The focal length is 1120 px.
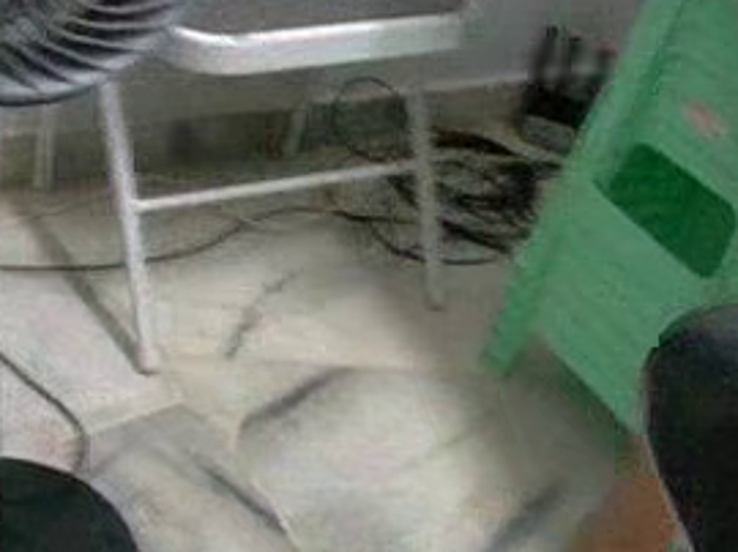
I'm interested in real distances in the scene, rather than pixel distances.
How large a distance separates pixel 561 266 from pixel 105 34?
0.73m

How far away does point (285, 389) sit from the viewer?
1233 millimetres

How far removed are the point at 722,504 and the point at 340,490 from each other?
1.06 metres

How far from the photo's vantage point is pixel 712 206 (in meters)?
1.06

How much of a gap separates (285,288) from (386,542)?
393 millimetres

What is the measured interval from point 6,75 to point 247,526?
625 mm

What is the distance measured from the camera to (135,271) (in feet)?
3.88

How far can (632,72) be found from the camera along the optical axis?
1.13 m

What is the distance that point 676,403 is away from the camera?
0.10 metres

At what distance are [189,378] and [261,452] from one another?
129mm

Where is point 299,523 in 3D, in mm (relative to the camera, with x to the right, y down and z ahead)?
(-71, 245, 1088)

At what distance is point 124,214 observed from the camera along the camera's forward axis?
1178 mm

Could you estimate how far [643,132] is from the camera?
1137 mm

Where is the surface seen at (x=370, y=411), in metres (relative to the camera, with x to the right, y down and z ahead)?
(-0.002, 0.151, 1.234)

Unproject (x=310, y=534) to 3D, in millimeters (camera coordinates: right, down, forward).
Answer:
(-59, 253, 1078)

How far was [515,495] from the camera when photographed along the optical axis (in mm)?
1179

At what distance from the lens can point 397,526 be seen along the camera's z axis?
1112 millimetres

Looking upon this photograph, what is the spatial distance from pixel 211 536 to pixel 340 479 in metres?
0.16
